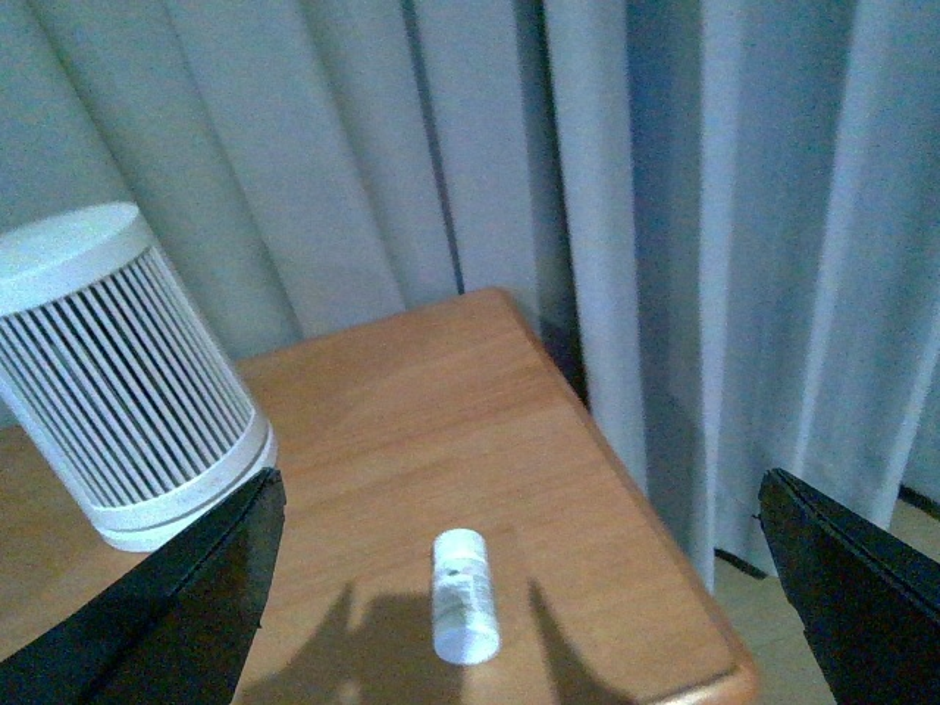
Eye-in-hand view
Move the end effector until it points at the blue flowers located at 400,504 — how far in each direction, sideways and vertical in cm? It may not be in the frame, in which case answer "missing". missing
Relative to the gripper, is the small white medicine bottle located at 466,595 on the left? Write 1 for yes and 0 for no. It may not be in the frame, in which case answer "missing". 1
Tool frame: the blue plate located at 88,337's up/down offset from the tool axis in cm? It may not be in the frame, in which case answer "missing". missing
